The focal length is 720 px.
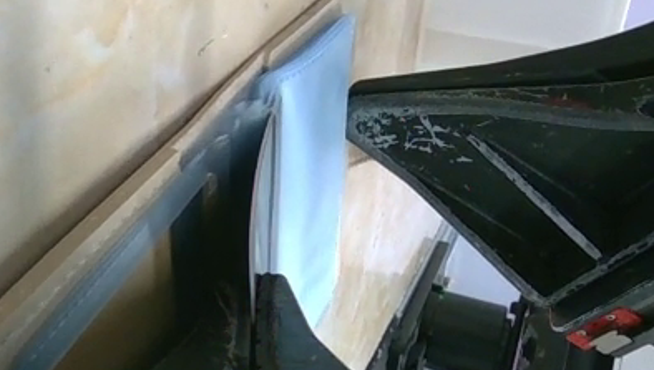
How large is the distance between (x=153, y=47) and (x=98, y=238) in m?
0.031

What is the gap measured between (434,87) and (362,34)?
4.5 centimetres

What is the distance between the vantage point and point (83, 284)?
0.329 feet

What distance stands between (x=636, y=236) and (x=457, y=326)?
14.38 inches

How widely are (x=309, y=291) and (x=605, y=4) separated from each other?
0.565 ft

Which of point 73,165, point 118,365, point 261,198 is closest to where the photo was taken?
point 73,165

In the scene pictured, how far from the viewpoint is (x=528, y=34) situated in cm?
30.6

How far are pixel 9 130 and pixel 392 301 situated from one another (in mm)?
385

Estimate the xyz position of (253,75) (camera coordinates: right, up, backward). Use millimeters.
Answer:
(-16, 23, -149)

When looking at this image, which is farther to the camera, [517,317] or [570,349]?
[517,317]

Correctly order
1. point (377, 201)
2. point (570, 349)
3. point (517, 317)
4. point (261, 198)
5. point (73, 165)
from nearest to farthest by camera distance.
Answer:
1. point (73, 165)
2. point (261, 198)
3. point (377, 201)
4. point (570, 349)
5. point (517, 317)

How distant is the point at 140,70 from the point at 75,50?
0.056 ft

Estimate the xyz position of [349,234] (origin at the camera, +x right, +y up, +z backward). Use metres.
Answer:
(0.008, -0.020, -0.282)

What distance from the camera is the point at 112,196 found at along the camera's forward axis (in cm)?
10.7

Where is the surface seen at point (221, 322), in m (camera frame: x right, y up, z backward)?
(-0.017, -0.021, -0.110)

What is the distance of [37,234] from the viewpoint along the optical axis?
3.62 inches

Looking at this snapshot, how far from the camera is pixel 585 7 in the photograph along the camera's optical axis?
0.967 ft

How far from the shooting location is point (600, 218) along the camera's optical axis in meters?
0.197

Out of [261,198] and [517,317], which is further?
[517,317]

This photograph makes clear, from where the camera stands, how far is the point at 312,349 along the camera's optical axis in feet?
0.329

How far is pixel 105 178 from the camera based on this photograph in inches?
4.15

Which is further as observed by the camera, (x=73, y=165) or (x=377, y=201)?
(x=377, y=201)

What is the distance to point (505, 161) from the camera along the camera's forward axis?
19.6 cm
